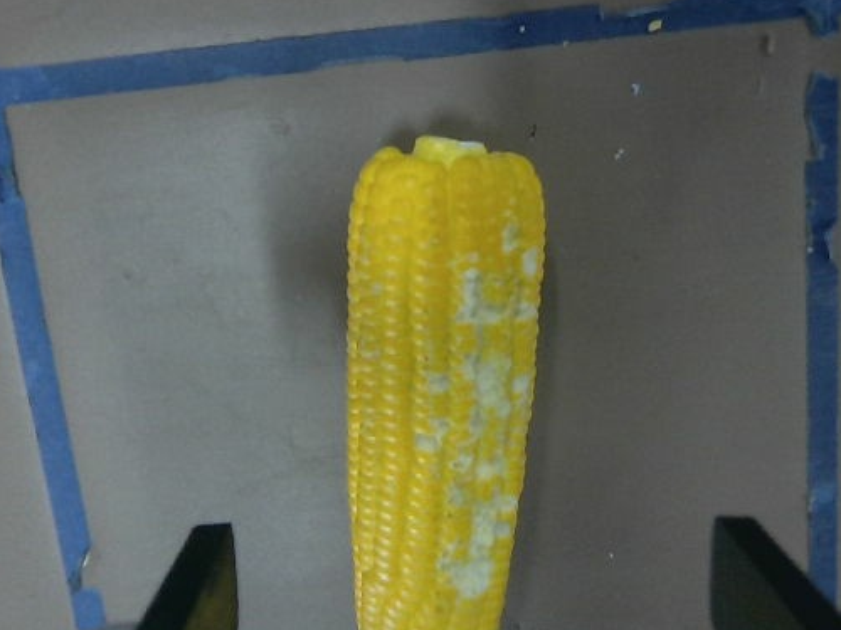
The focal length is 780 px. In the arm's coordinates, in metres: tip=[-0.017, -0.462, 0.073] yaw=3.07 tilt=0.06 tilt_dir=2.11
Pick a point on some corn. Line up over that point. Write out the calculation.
Corn: pixel (444, 246)
Going straight down, the gripper lands at: (451, 463)
Offset right in the picture ≈ 0.000 m
Offset up in the picture ≈ 0.056 m
Picture right, in the arm's axes = (cos(yaw), sin(yaw)) = (cos(3.07), sin(3.07)) = (-0.997, 0.072)
Picture up, in the arm's axes = (-sin(yaw), cos(yaw)) = (-0.072, -0.997)
Move = offset right · picture right + offset up · picture up = 0.000 · (-0.997, 0.072) + 0.056 · (-0.072, -0.997) = (-0.004, -0.056) m
New position = tip + move = (-0.017, -0.462) + (-0.004, -0.056) = (-0.021, -0.518) m
Distance to move = √((-0.004)² + (-0.056)²) = 0.056 m
Lined up to begin with (within 0.02 m)? 0.056 ≥ 0.02, so no
